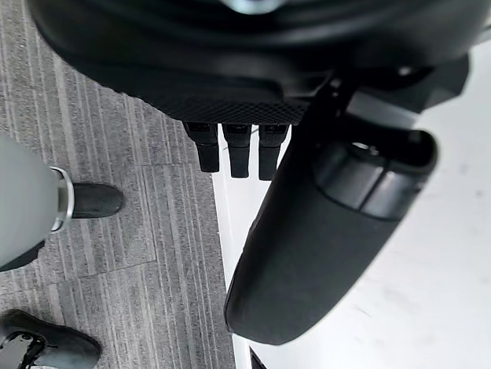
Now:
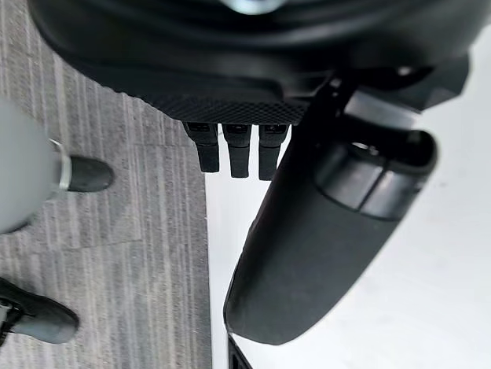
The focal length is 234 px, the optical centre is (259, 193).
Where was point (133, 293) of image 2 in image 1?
[151, 315]
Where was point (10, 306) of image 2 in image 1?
[31, 339]
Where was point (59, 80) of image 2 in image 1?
[64, 109]
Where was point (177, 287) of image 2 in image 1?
[195, 305]
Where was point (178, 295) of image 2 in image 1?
[197, 313]
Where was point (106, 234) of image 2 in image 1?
[121, 257]
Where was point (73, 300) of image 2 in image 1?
[93, 328]
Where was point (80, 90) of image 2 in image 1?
[85, 118]
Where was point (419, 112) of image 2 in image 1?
on the gripper
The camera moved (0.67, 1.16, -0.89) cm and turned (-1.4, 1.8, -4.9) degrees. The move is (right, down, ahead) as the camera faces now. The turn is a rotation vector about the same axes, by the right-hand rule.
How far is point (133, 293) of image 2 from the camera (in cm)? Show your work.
Match in image 1: (151, 315)
Lens distortion: small
Without the rotation = (151, 315) rotated by (1.4, -1.8, 4.9) degrees = (133, 300)
Parallax in y = 300 - 293 = 7 px, too small to triangulate
Depth by eye ≈ 54.2 cm
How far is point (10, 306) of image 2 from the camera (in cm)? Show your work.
Match in image 1: (31, 339)
Lens distortion: too large to triangulate
Depth by eye ≈ 41.4 cm
